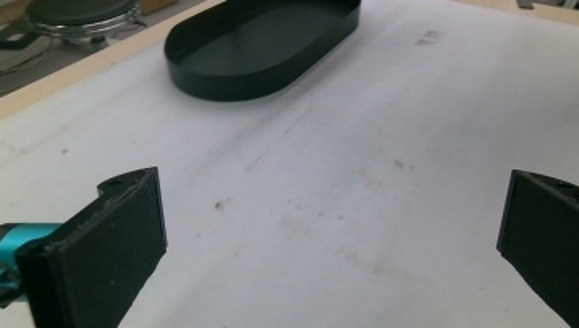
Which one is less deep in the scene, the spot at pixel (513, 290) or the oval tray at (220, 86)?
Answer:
the spot at pixel (513, 290)
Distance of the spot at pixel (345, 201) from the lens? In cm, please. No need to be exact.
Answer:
about 26 centimetres
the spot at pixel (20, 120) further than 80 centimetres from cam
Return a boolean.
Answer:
false
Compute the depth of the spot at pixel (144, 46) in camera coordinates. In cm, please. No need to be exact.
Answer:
about 44 centimetres
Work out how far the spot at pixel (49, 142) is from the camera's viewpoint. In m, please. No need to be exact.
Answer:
about 0.31 metres
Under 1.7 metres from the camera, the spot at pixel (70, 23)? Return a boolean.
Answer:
true
